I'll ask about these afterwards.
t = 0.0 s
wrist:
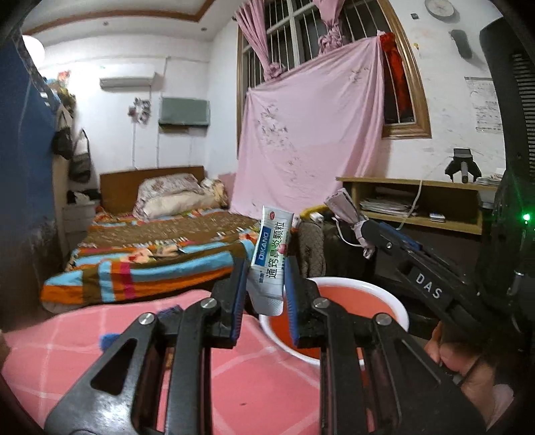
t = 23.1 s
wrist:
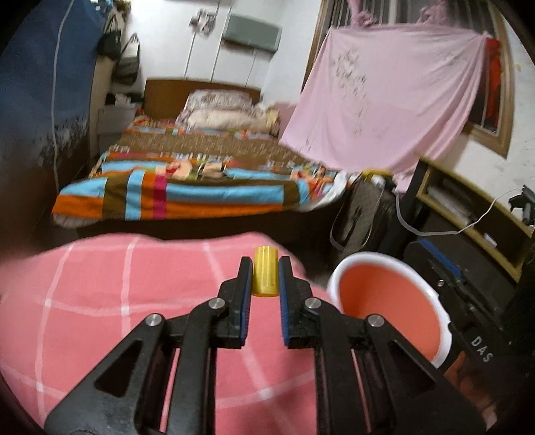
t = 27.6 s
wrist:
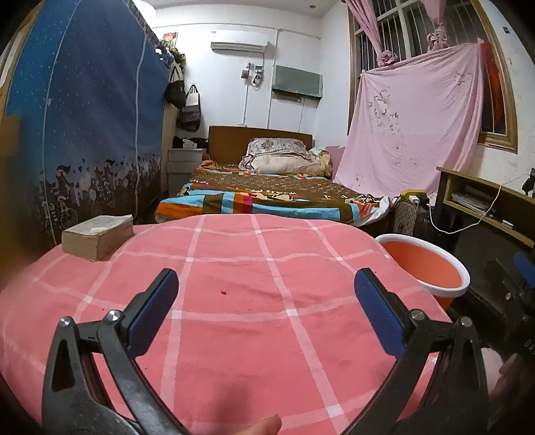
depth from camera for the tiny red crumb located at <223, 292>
0.20m, roughly.
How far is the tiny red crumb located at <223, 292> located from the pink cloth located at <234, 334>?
I'd say 0.05m.
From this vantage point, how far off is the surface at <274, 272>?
It's about 0.24m away.
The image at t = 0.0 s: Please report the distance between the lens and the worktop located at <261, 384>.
I'd estimate 0.15m.
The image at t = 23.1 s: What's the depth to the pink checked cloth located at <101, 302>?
Close to 0.15m.
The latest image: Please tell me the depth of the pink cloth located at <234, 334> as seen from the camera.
I'd say 0.15m.
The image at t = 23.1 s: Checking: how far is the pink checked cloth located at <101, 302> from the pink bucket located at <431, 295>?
Estimated: 0.55m.
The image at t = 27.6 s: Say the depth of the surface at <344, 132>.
It's roughly 2.06m from the lens.
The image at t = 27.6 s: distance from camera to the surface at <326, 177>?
2.33m.
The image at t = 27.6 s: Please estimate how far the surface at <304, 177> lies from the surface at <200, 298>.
Best guess: 2.02m.
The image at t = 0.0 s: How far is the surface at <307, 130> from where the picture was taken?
Somewhere near 1.33m.
